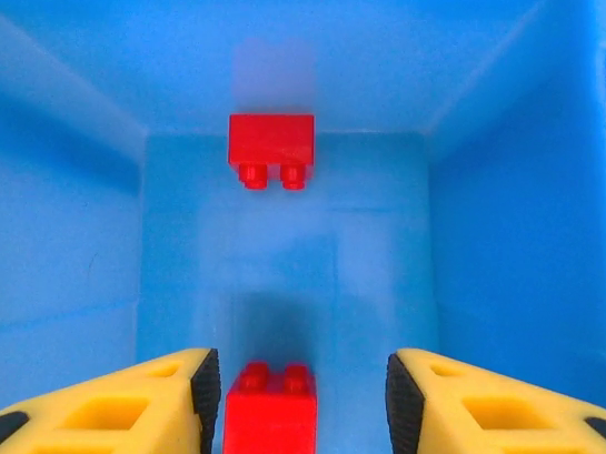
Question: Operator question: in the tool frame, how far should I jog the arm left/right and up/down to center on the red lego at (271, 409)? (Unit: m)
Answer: 0.010 meters to the left, 0.053 meters down

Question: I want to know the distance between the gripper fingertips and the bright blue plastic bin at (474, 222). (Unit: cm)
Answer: 8.2 centimeters

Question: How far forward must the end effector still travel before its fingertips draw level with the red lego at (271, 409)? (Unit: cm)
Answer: 3.3 centimeters

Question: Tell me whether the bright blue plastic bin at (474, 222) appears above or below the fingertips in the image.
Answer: above

